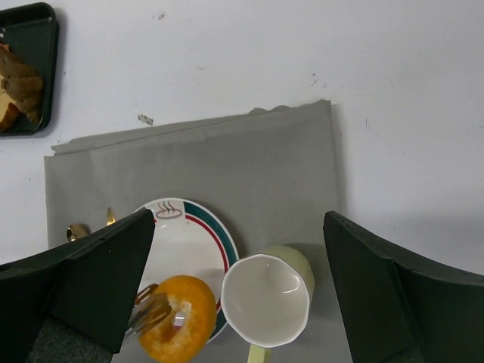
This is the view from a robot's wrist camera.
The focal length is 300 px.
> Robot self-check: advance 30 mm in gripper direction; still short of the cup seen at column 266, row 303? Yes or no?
No.
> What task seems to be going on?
Setting or clearing a table.
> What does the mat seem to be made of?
It seems to be made of grey fabric.
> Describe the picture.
A gripper's two dark fingers reach over a grey mat on a white surface, with a white cup, a plate holding an orange ring-shaped item, and a dark tray of food in the corner.
